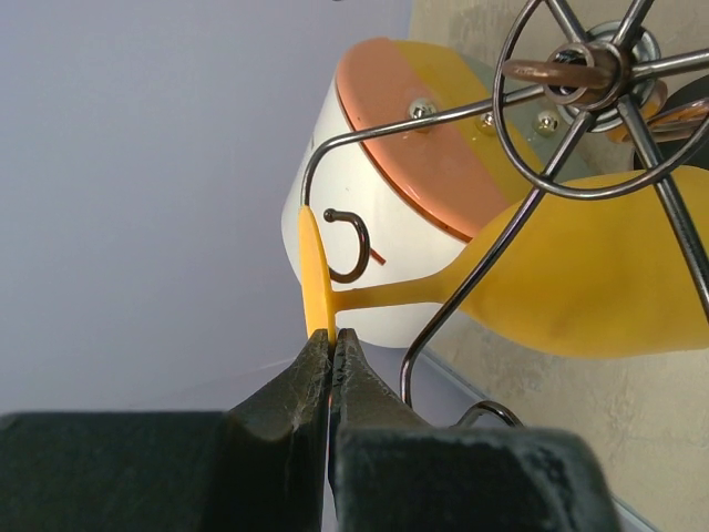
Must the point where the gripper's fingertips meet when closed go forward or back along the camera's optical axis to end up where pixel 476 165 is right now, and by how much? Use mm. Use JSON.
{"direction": "forward", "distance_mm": 151}

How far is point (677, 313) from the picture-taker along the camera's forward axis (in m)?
0.148

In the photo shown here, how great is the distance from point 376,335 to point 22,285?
1.240ft

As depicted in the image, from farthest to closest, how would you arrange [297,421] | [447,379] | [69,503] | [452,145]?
[447,379] > [452,145] > [297,421] > [69,503]

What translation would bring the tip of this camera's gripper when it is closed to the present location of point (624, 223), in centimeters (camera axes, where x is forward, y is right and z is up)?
(0.1, 10.0, 4.1)

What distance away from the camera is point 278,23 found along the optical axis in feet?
1.613

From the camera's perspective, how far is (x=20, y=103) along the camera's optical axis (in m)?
0.395

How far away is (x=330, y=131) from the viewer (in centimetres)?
31.4

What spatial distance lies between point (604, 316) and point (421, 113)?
0.190 meters

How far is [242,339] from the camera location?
63.1 centimetres

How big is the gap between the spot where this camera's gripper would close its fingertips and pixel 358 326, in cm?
23.4

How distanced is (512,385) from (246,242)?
15.31 inches

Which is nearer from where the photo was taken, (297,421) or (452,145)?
(297,421)

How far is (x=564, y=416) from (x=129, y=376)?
53.5cm

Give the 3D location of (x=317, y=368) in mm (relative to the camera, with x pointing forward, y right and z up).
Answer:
(107, -11, -24)

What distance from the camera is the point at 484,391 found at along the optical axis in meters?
0.576

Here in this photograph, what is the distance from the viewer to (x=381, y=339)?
38.9 centimetres

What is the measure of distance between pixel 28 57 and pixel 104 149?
0.095 m

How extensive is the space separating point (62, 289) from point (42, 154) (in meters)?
0.146

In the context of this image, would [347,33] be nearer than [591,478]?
No

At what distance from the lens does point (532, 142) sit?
357 mm

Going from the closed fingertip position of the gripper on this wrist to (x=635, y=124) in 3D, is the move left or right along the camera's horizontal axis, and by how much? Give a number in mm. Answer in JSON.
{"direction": "right", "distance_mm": 77}

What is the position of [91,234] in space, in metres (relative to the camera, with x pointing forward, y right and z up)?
(0.468, -0.295, 0.039)

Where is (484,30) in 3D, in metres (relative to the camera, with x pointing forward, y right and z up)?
(0.478, 0.139, 0.268)

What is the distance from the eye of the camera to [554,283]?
0.492ft

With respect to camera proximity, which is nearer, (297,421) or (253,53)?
(297,421)

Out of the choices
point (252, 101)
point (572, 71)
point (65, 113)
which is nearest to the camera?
point (572, 71)
